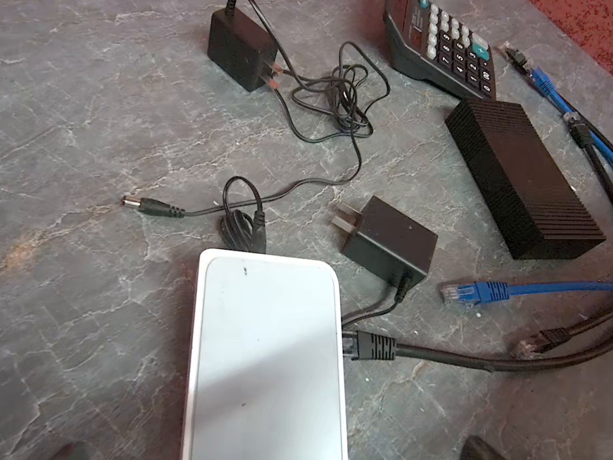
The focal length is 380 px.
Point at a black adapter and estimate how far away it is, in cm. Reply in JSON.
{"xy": [242, 46], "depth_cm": 28.2}
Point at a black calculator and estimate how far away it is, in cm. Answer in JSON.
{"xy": [442, 55], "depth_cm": 36.8}
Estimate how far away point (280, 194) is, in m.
0.25
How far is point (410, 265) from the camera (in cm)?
22.5
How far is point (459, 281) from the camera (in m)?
0.26
